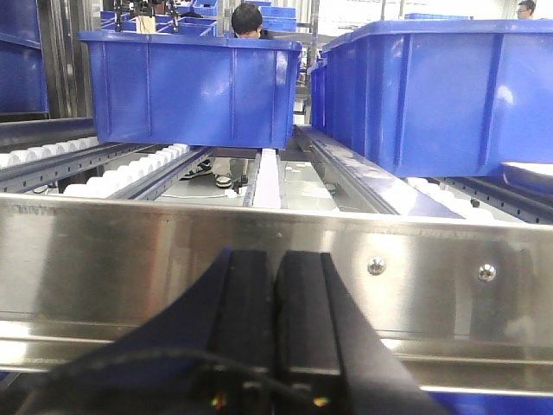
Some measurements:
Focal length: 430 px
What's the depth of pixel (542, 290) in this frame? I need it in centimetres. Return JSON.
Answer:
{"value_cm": 22.2}
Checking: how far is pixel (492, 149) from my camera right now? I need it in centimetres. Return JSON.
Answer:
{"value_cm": 48.1}
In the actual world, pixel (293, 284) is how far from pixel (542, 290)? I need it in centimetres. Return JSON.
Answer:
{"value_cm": 18.9}
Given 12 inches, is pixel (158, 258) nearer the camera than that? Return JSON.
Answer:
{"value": true}
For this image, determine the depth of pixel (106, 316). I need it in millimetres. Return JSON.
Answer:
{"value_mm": 224}
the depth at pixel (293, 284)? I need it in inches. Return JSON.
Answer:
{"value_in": 3.7}
